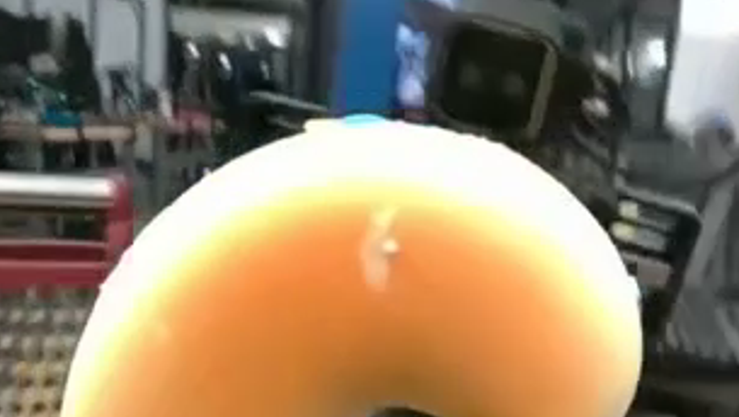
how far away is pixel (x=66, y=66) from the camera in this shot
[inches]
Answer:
Around 193.0in.
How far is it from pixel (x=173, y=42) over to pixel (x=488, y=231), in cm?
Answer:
511.1cm
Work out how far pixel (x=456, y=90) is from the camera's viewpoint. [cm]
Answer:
Depth: 31.1cm.
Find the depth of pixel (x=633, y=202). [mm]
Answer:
I'd estimate 290mm.
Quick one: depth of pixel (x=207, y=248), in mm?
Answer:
Maybe 91mm.
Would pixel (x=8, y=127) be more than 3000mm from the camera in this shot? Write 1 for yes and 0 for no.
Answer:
1
